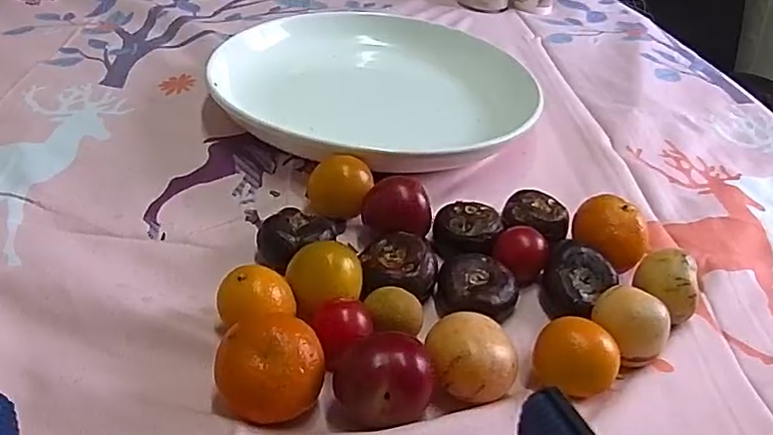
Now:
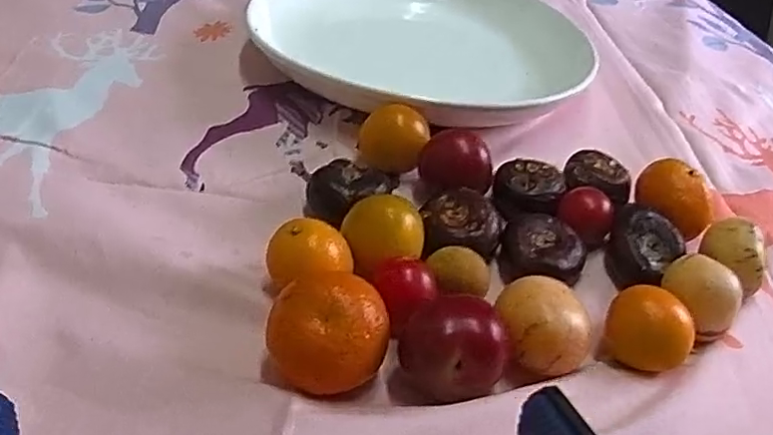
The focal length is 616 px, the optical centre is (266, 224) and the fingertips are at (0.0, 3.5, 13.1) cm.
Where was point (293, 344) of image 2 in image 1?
[236, 379]
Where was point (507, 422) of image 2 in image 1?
out of view
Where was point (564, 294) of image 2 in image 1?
[489, 329]
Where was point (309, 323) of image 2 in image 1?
[249, 360]
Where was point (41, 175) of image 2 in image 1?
[16, 226]
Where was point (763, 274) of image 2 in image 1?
[698, 300]
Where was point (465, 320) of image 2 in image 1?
[393, 355]
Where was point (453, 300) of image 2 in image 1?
[383, 337]
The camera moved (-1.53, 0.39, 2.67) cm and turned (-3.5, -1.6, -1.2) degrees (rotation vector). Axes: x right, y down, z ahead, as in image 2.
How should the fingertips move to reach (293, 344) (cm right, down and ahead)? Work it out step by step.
Same point in image 1: (236, 379)
Lens distortion: small
Corrected for the turn = (236, 379) rotated by (3.5, 1.6, 1.2) degrees = (251, 339)
Shift in x = 251 - 293 = -42 px
Pixels from centre = 251 - 266 = -15 px
Depth = (focal length * move right - pixels from centre * move ahead) / shift = (616 * (-1.53) - (-15) * 2.67) / (-42) = (-942.48 - (-40.05)) / (-42) = -902.43 / (-42) = 21.5 cm
Right of the camera = (x - centre x) * depth / focal length = (293 - 266) * 21.5 / 616 = 0.9 cm
Down from the camera = (y - centre y) * depth / focal length = (344 - 224) * 21.5 / 616 = 4.2 cm
Offset = (right, down, depth) - fingertips = (0.9, 4.2, 21.5) - (0.0, 3.5, 13.1) = (0.9, 0.7, 8.4) cm
Between the fingers? no
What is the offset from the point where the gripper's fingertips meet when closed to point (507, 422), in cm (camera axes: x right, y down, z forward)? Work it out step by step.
Same point in image 1: out of view, so can't triangulate
Depth by eye ≈ 19.5 cm
Right of the camera ≈ 8.4 cm
Down from the camera ≈ 6.9 cm
Offset = (right, down, depth) - fingertips = (8.4, 6.9, 19.5) - (0.0, 3.5, 13.1) = (8.4, 3.4, 6.4) cm
Between the fingers? no
